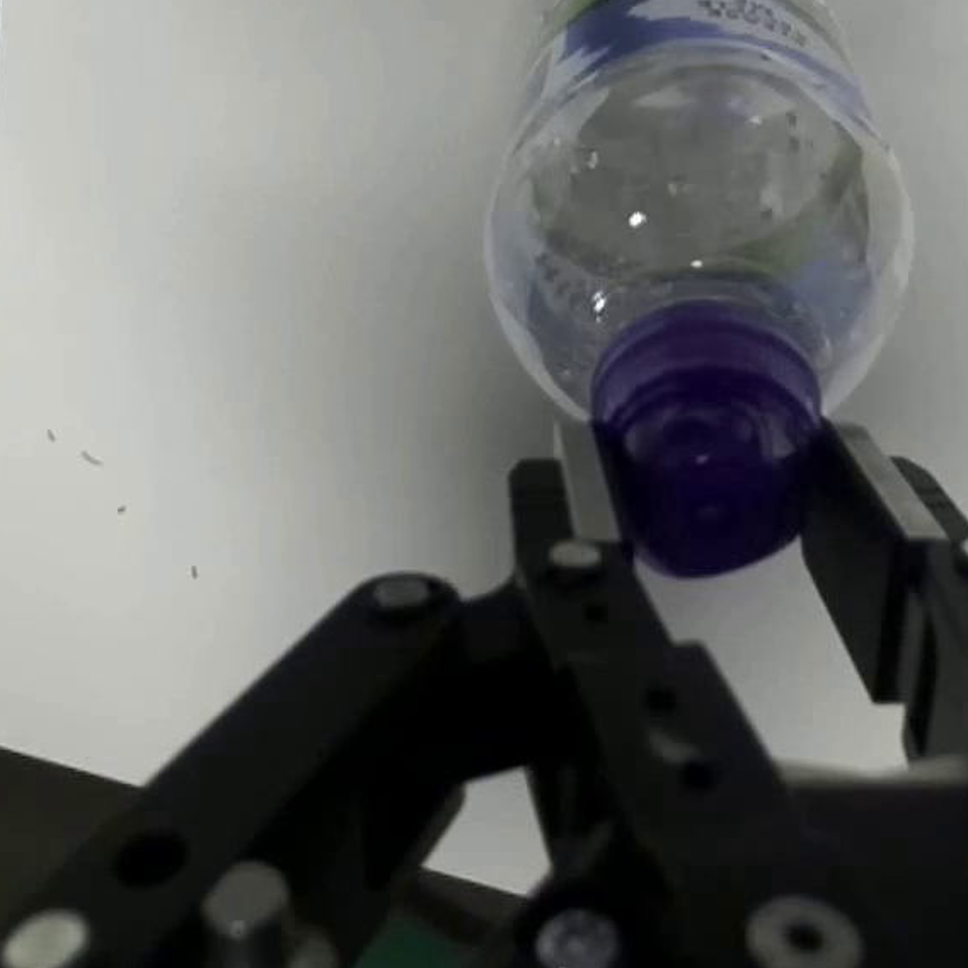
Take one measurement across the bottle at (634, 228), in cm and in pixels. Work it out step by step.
Real span ~ 6.7 cm
Edge pixels: (490, 292), (872, 123)
Span in the image = sqrt((872 - 490)**2 + (292 - 123)**2) = 418 px
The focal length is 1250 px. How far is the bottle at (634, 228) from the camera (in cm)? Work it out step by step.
Distance from the camera = focal length * real span / span in the image = 1250 * 6.7 / 418 = 20.0 cm
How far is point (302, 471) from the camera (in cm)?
52.1
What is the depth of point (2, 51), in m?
0.442
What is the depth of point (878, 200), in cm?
19.5
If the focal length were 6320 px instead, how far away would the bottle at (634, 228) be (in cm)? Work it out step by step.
Distance from the camera = focal length * real span / span in the image = 6320 * 6.7 / 418 = 101.3 cm
